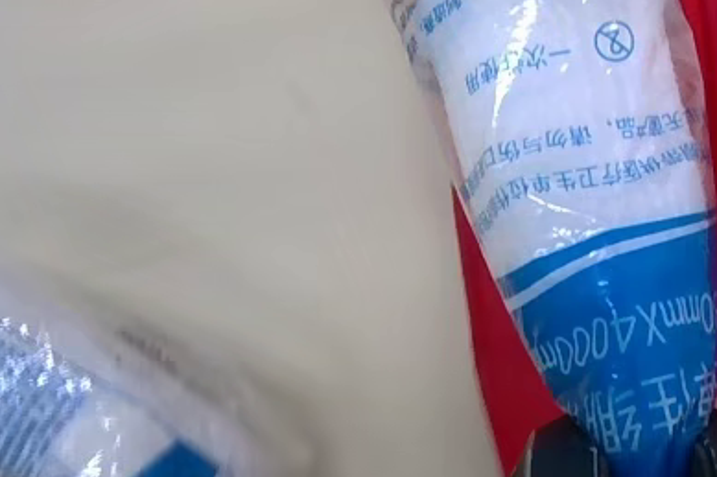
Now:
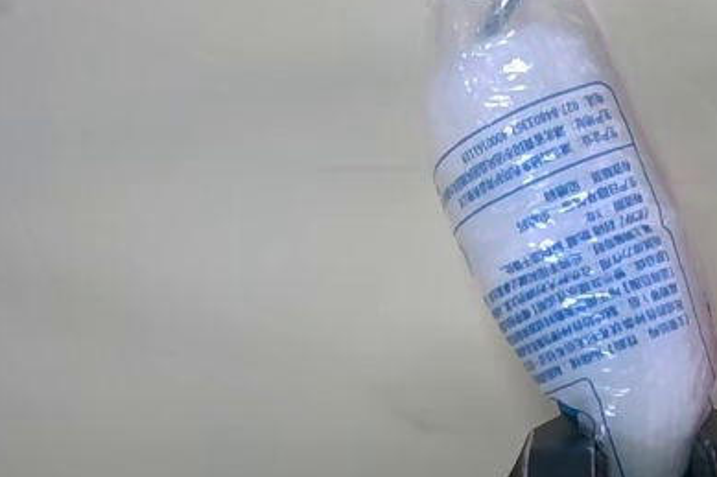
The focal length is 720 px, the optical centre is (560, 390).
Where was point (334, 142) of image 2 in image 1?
out of view
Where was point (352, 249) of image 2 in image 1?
out of view
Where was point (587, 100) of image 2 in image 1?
moved
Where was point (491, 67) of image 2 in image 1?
out of view
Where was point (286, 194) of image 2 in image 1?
out of view
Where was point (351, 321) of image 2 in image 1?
out of view
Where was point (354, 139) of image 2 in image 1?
out of view
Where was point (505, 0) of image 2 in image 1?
out of view
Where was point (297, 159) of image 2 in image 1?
out of view
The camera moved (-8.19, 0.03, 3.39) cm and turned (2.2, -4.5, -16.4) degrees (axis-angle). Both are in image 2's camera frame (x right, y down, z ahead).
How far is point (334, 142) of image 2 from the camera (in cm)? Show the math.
In image 1: out of view, so can't triangulate
Depth by eye ≈ 10.8 cm
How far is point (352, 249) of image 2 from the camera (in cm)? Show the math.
In image 1: out of view, so can't triangulate
Depth by eye ≈ 10.6 cm
